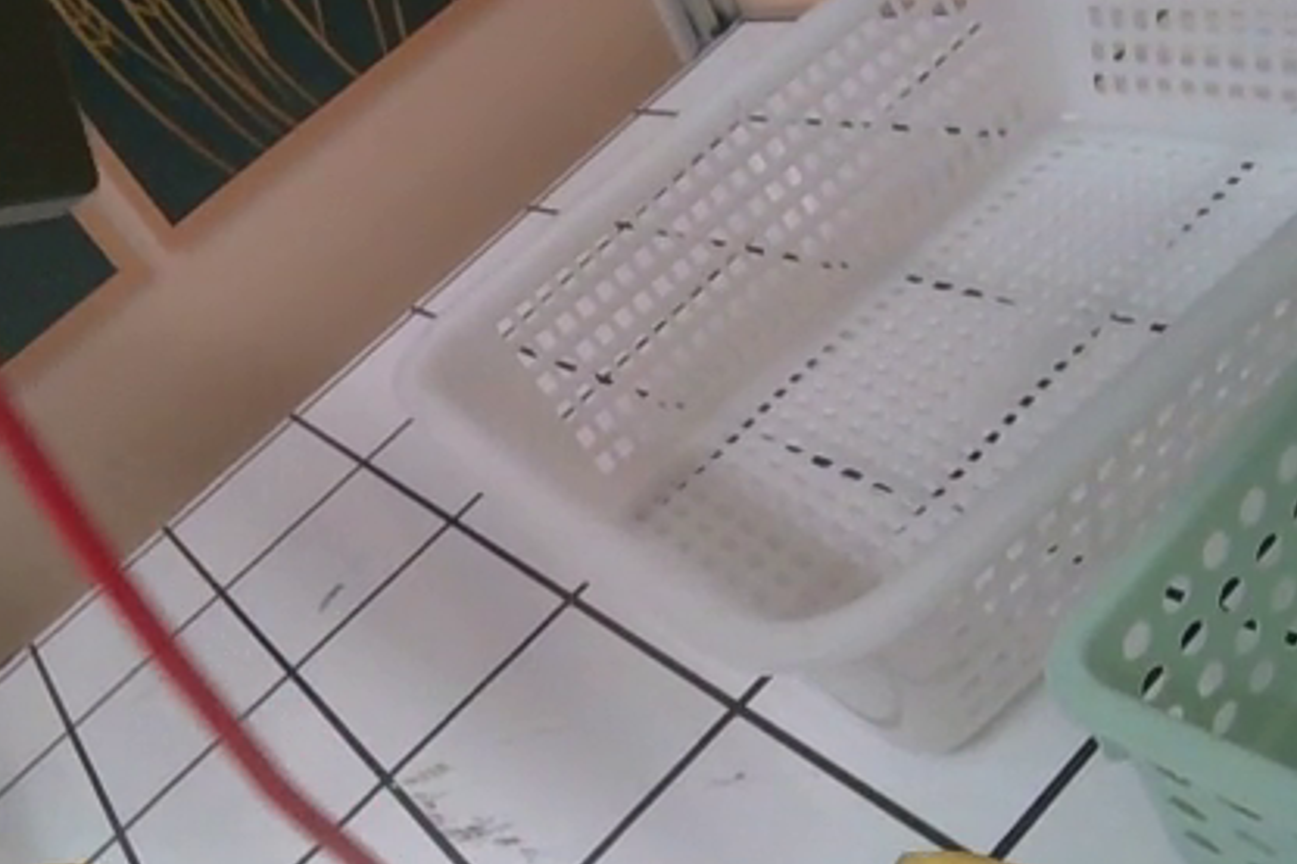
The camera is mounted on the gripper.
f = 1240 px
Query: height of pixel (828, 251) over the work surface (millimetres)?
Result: about 30 mm
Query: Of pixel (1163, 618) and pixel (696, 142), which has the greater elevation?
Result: pixel (696, 142)
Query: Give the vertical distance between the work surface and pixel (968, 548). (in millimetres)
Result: about 104 mm
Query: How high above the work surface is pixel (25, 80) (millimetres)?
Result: about 295 mm
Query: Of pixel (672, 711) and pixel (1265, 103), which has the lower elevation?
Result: pixel (672, 711)
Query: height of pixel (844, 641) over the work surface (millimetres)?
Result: about 104 mm
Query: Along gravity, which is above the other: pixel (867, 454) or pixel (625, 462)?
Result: pixel (625, 462)
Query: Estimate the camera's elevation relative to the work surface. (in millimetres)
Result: about 308 mm
